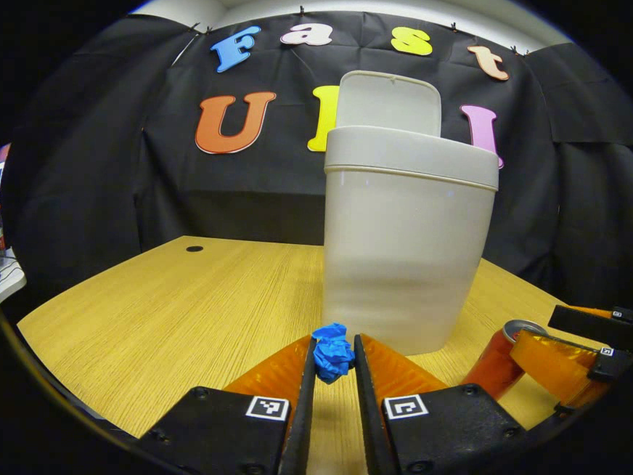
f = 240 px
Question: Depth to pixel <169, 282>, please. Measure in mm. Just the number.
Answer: 384

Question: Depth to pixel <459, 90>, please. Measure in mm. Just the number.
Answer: 576

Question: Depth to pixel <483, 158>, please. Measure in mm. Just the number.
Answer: 170

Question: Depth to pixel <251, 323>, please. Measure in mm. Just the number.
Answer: 301

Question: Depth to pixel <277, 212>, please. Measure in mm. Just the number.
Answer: 723

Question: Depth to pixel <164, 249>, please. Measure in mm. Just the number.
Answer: 568

